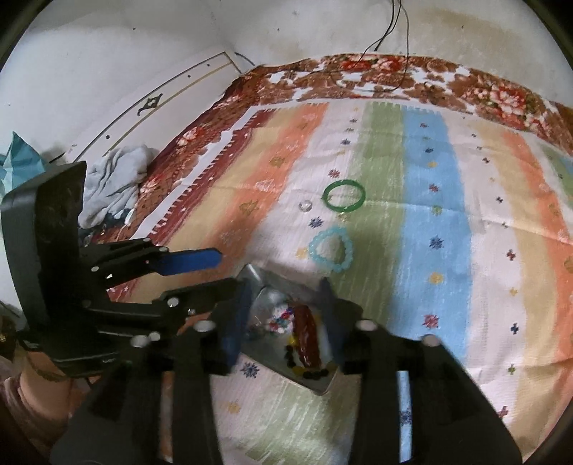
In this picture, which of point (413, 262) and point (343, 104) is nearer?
point (413, 262)

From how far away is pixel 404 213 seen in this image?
0.312 m

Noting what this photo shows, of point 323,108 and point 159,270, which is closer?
point 159,270

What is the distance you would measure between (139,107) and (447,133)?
1092mm

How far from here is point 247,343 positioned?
25.4 cm

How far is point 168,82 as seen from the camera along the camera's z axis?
732 mm

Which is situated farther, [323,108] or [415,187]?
[323,108]

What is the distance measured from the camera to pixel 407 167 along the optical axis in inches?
14.36

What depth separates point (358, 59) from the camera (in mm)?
722

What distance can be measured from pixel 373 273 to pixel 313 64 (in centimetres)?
100.7

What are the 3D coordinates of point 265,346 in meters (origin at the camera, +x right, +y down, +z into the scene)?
(-0.027, 0.143, 0.248)

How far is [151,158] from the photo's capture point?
697 millimetres

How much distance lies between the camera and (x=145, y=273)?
14.9cm

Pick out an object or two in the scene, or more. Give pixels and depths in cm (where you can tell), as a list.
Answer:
- shiny metal box [258, 277]: 26.4 cm
- light blue bead bracelet [331, 249]
- green bangle [345, 196]
- small clear ring [305, 205]

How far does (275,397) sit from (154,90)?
1118mm

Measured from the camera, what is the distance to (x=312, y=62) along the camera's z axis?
82.4cm

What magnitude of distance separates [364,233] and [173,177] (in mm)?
543

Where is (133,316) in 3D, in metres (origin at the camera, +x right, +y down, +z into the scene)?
(-0.083, 0.046, 0.092)
